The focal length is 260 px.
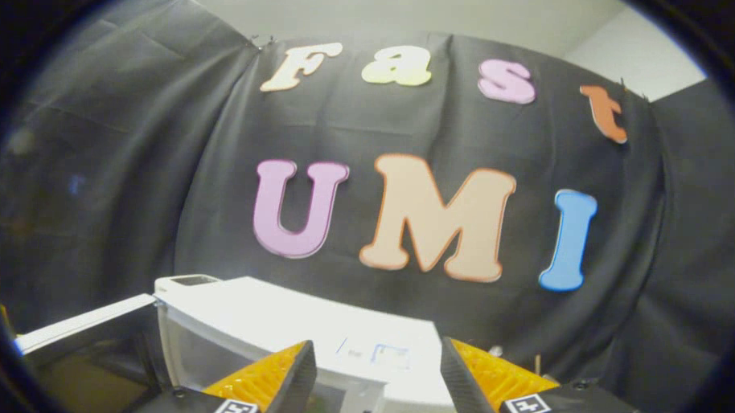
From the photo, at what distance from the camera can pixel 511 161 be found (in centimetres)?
64.4

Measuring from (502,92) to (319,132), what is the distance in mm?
624

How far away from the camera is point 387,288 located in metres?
0.641

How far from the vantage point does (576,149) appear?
1.960 ft

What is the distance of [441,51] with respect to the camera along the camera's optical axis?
2.551 ft

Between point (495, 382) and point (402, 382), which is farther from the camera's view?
point (402, 382)

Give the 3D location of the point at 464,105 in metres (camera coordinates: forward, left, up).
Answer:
(0.711, -0.297, 0.368)

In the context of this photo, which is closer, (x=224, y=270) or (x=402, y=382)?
(x=402, y=382)

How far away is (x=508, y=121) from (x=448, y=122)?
0.195 m

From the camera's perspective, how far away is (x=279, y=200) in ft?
2.472

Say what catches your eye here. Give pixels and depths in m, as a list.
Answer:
- microwave oven (342, 357): 0.258 m

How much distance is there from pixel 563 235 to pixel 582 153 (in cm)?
32.7

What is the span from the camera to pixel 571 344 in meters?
0.488

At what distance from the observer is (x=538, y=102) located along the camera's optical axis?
0.659m

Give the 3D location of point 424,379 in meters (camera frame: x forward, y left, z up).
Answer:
(0.228, -0.066, -0.225)

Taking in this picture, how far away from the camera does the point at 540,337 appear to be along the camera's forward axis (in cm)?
52.2

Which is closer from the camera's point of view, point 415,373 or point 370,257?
point 415,373

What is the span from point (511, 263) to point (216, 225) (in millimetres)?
939
